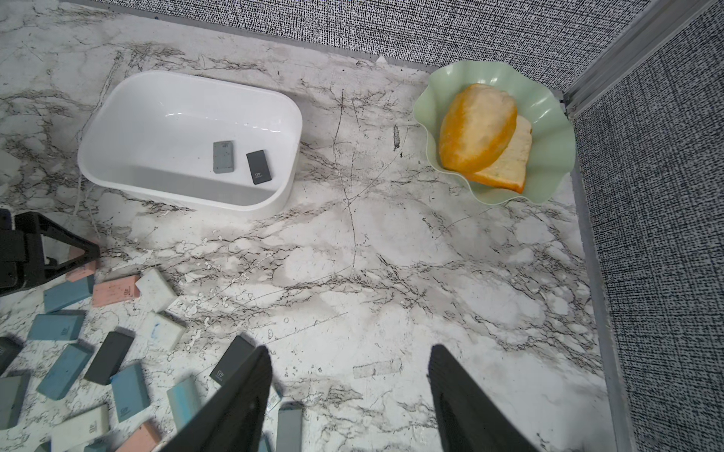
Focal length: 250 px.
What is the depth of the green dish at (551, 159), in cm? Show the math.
True span ≈ 21.8 cm
Opposite edges: (428, 83), (561, 179)
Apparent span = sqrt((561 - 428)^2 + (179 - 83)^2) = 164 px
Depth = focal length * true span / apparent span = 250 * 21.8 / 164 = 33.2 cm
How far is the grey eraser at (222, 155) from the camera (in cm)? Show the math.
True span ≈ 4.7 cm
Opposite edges: (222, 141), (223, 172)
Apparent span = sqrt((223 - 222)^2 + (172 - 141)^2) = 31 px
Depth = focal length * true span / apparent span = 250 * 4.7 / 31 = 37.9 cm
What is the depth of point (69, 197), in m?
0.344
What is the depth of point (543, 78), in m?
0.451
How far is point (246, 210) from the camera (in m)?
0.285
